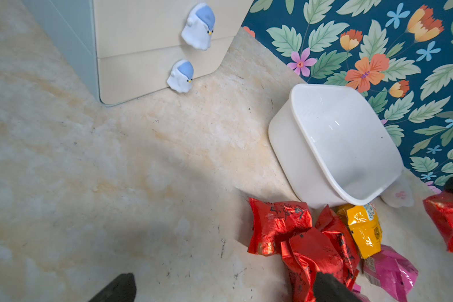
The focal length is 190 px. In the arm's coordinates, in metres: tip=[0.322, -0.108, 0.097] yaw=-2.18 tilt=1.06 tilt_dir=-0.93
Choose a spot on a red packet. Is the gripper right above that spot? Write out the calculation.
Red packet: pixel (280, 219)
Where the gripper would land: (180, 285)
Offset right in the picture ≈ 0.087 m
Offset up in the picture ≈ 0.054 m
Picture right, in the arm's axes = (cos(yaw), sin(yaw)) = (cos(-2.18), sin(-2.18)) = (-0.572, -0.820)
Picture up, in the arm's axes = (-sin(yaw), cos(yaw)) = (0.820, -0.572)
Move = offset right × picture right + offset up × picture up = 0.087 × (-0.572, -0.820) + 0.054 × (0.820, -0.572) = (-0.005, -0.102) m
Goal = tip + move = (0.322, -0.108) + (-0.005, -0.102) = (0.317, -0.210) m
Length of the move = √((-0.005)² + (-0.102)²) = 0.102 m
Lined up (within 0.02 m)? 0.102 ≥ 0.02, so no
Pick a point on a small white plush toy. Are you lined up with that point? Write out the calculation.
Small white plush toy: pixel (200, 24)
Where the gripper would land: (180, 285)
Offset right in the picture ≈ -0.031 m (measured parallel to the ground, though from here the point appears right of the landing spot)
Offset up in the picture ≈ 0.184 m
Picture right, in the arm's axes = (cos(yaw), sin(yaw)) = (cos(-2.18), sin(-2.18)) = (-0.572, -0.820)
Picture up, in the arm's axes = (-sin(yaw), cos(yaw)) = (0.820, -0.572)
Move = offset right × picture right + offset up × picture up = -0.031 × (-0.572, -0.820) + 0.184 × (0.820, -0.572) = (0.169, -0.080) m
Goal = tip + move = (0.322, -0.108) + (0.169, -0.080) = (0.491, -0.188) m
Length of the move = √(0.169² + (-0.080)²) = 0.187 m
Lined up (within 0.02 m)? 0.187 ≥ 0.02, so no
